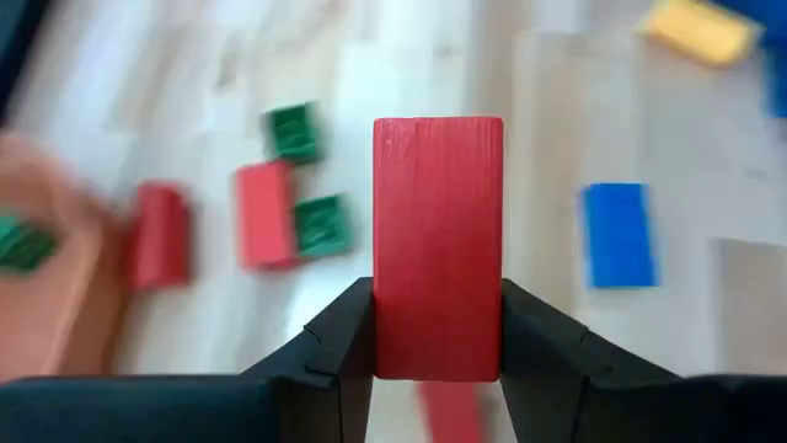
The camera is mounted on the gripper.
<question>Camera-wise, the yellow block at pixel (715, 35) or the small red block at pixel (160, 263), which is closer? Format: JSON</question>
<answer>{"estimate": "small red block"}</answer>
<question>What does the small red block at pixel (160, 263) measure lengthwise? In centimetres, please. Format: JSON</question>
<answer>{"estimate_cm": 6.3}</answer>
